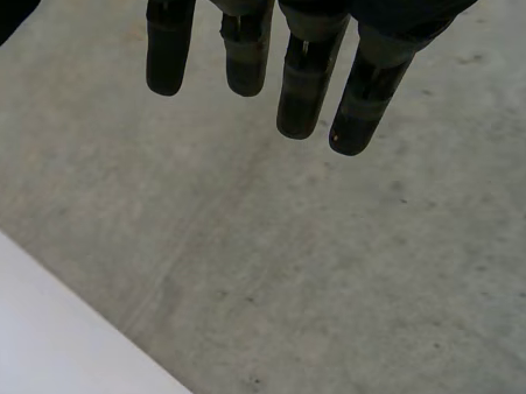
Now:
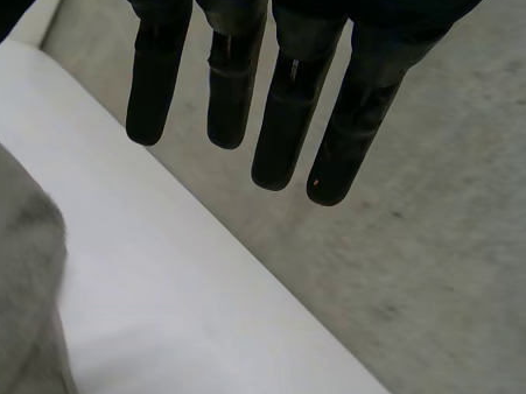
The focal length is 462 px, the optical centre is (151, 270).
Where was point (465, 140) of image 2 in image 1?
[290, 237]
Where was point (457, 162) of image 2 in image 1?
[287, 254]
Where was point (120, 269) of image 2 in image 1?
[7, 392]
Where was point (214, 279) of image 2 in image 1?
[98, 380]
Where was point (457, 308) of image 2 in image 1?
[306, 374]
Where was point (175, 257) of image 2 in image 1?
[60, 365]
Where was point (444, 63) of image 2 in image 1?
[265, 177]
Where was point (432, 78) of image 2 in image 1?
[258, 188]
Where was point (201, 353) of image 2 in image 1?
out of view
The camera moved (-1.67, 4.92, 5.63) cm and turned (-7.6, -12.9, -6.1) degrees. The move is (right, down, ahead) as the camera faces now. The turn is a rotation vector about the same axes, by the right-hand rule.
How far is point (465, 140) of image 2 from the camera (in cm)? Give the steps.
In image 1: (290, 237)
Lens distortion: too large to triangulate
Depth by eye ≈ 51.4 cm
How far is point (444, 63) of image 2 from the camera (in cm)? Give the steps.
In image 1: (265, 177)
Lens distortion: too large to triangulate
Depth by eye ≈ 52.0 cm
